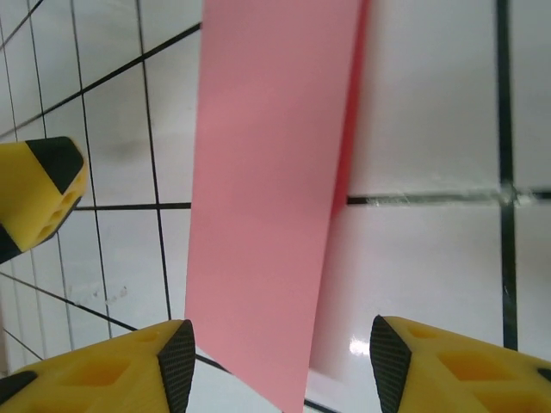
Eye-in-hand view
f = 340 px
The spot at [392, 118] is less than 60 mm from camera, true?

No

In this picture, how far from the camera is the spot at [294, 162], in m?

0.156 m

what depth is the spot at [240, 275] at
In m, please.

0.181 m

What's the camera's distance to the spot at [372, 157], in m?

0.134 m

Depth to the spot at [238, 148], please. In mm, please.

178 mm

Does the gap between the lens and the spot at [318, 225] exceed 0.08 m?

Yes

